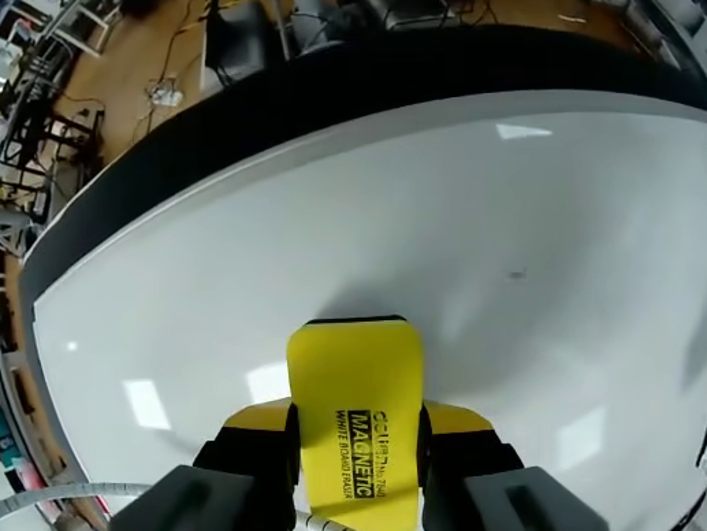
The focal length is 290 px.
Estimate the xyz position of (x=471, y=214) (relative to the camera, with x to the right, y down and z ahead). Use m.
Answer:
(0.054, -0.024, 0.123)

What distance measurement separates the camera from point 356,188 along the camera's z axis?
13.1cm

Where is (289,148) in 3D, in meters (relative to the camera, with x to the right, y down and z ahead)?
(-0.033, -0.060, 0.137)

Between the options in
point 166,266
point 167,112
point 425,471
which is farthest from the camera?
point 167,112

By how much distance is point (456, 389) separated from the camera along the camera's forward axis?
0.121 m

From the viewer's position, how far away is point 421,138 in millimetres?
127

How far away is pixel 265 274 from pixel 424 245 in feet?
0.249

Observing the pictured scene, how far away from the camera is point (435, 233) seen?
0.125 metres

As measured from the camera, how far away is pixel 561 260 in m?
0.116

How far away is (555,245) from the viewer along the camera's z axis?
0.382 ft

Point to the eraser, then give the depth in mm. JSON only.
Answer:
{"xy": [356, 396], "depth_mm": 90}

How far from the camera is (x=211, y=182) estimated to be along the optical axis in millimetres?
143

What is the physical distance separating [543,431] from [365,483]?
0.104m

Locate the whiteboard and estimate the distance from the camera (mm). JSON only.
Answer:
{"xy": [570, 219], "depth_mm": 115}

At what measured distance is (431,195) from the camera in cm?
12.6

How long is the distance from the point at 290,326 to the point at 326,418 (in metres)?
0.054

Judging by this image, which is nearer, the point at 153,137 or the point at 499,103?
the point at 499,103

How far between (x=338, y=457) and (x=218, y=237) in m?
0.120

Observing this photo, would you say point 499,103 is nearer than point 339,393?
No
